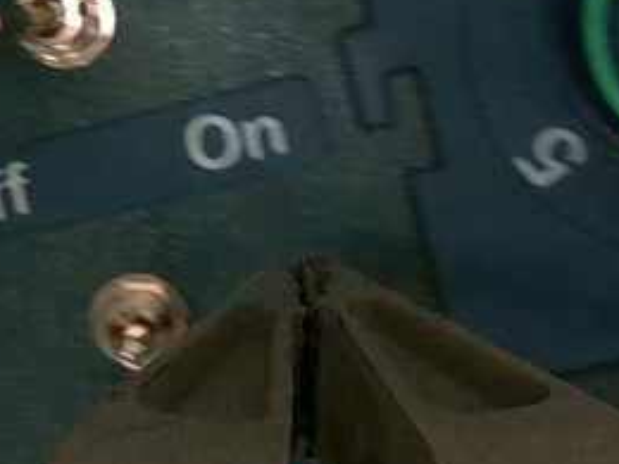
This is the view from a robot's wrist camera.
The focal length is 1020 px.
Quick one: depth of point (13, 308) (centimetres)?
18 centimetres
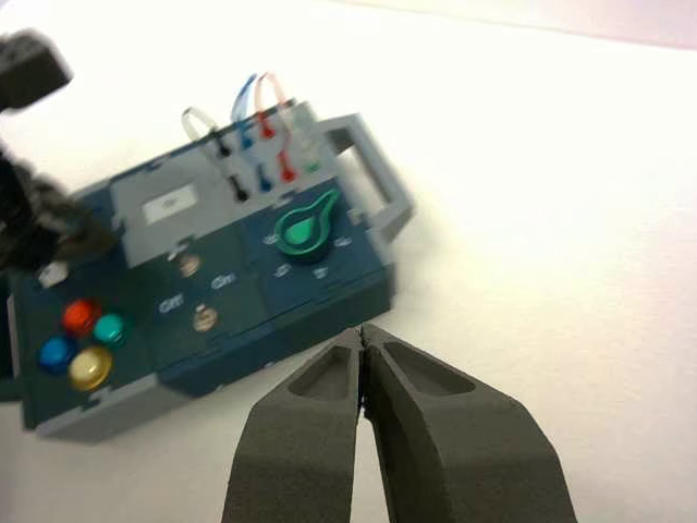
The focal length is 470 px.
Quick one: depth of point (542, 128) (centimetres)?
52 centimetres
